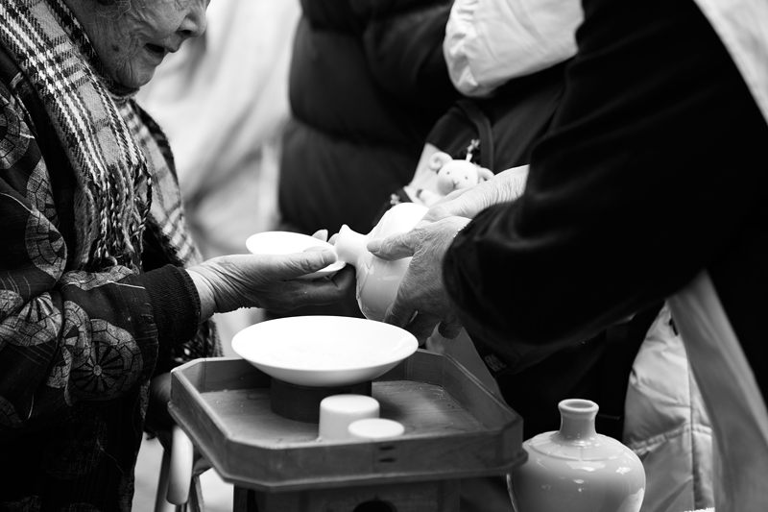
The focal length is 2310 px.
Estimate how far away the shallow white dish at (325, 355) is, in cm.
199.6
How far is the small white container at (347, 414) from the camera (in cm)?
189.4
